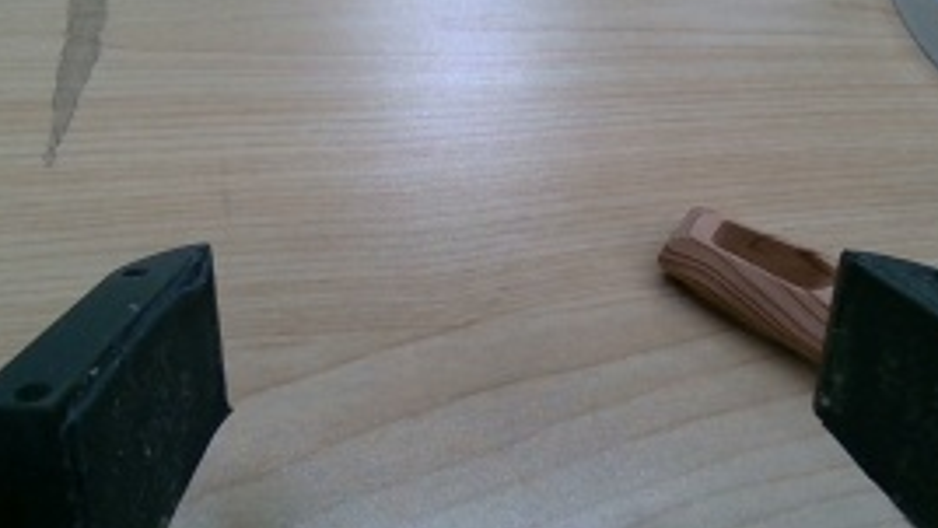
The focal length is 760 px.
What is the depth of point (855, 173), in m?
0.17
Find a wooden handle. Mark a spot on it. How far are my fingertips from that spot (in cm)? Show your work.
Where the fingertips would meet: at (512, 293), depth ≈ 11.2 cm
Wooden handle: at (768, 281), depth ≈ 13.5 cm
Ahead = object depth − fingertip depth = 13.5 − 11.2 = 2.3 cm
Right of the fingertips ≈ 4.8 cm
Down from the fingertips ≈ -0.2 cm
Distance = √(ahead² + right² + down²) = √(2.3² + 4.8² + (-0.2)²) = 5.3 cm
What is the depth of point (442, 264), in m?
0.15
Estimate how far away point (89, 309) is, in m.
0.08
